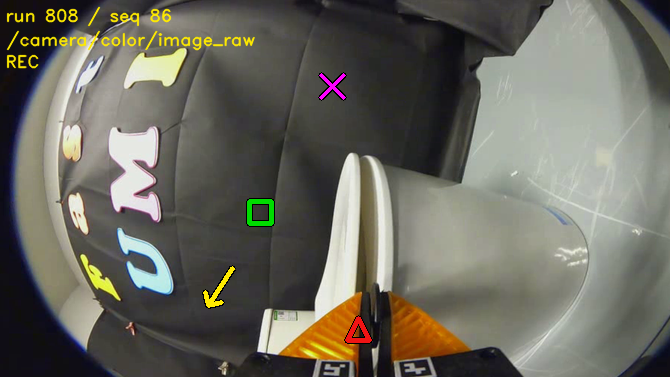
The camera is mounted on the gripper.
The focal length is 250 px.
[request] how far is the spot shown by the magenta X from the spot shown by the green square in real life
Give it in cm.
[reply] Roughly 46.1 centimetres.
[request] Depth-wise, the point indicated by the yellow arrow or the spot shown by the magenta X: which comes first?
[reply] The spot shown by the magenta X.
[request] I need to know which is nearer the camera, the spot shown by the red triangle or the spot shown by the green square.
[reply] The spot shown by the red triangle.
